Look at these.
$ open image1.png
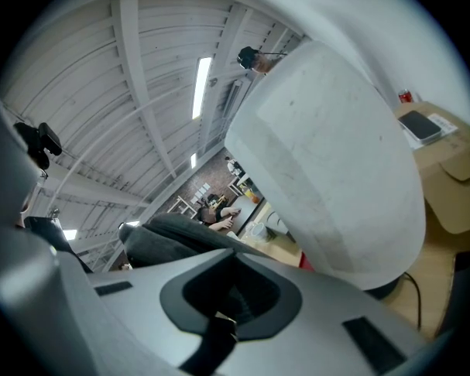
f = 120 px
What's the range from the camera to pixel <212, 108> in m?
Roughly 2.8 m.
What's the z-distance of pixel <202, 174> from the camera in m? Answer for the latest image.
The depth is 4.8 m.
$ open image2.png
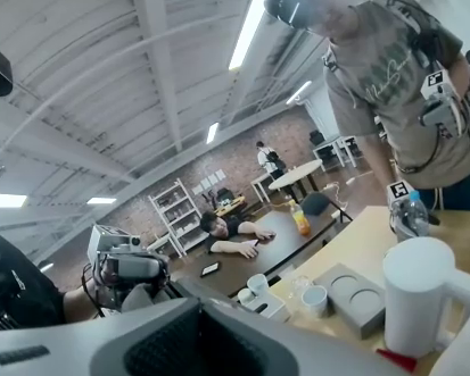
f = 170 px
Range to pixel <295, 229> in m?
Somewhere near 1.1 m.
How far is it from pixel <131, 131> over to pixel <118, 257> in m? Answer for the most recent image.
Somewhere around 3.3 m.
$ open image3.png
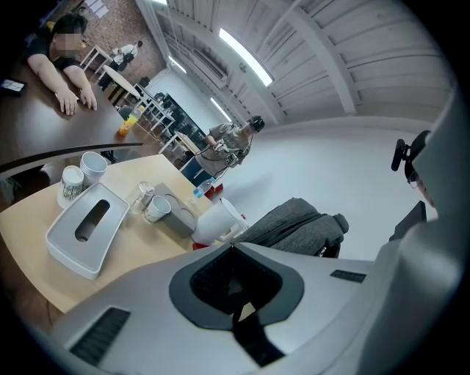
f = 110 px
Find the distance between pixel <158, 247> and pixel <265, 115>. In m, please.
3.7 m
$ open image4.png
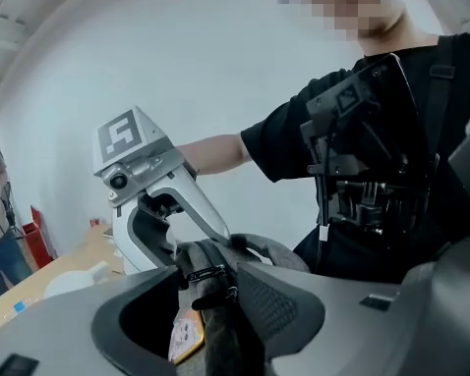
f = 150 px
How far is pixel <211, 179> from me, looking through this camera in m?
The depth is 0.7 m.
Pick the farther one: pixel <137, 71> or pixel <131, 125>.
The farther one is pixel <137, 71>.
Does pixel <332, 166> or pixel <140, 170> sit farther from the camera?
My answer is pixel <332, 166>.
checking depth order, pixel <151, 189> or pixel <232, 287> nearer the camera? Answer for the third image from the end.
Pretty sure it's pixel <232, 287>.
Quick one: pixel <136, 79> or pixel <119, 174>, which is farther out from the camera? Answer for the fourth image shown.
It's pixel <136, 79>.
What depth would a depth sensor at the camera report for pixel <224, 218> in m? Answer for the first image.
Roughly 1.6 m from the viewpoint.
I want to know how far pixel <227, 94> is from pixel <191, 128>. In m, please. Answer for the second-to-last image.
Estimated: 1.9 m.
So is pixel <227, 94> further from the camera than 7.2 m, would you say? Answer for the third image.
no
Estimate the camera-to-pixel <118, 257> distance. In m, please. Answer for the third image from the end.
Looks like 0.2 m.
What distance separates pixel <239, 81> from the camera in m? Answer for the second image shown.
That's 3.3 m.
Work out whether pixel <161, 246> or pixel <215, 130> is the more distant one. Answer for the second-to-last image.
The farther one is pixel <215, 130>.
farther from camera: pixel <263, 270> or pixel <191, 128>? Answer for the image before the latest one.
Pixel <191, 128>, by depth.
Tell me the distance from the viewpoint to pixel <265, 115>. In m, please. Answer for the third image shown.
Its depth is about 2.9 m.
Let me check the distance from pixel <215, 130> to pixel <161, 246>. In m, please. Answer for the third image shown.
Roughly 1.2 m in a straight line.
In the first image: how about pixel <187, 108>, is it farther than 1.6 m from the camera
yes
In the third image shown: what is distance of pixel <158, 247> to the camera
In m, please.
Around 0.3 m.
